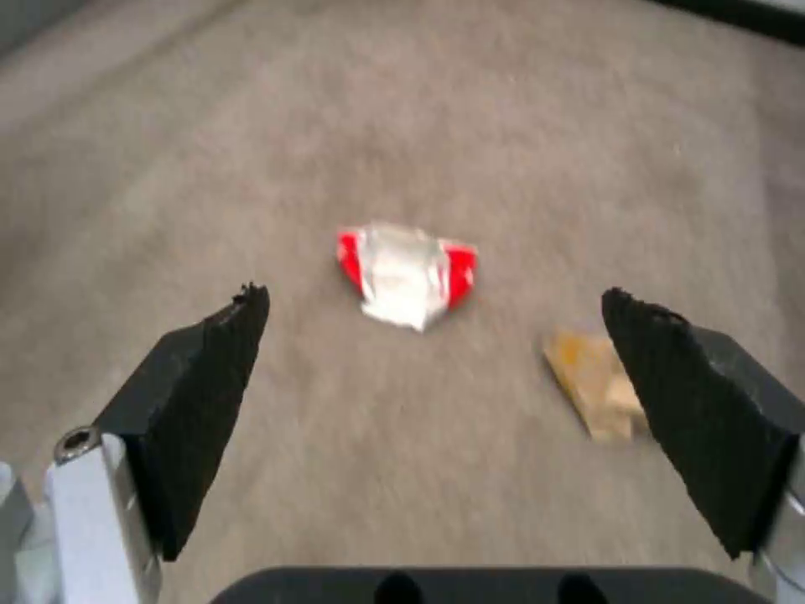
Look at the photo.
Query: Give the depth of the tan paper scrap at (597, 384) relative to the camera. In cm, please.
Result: Its depth is about 37.5 cm.
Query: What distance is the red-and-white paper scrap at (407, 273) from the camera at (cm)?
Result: About 42.7 cm.
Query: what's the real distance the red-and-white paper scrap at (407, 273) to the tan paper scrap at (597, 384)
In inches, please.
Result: It comes to 7.8 in.
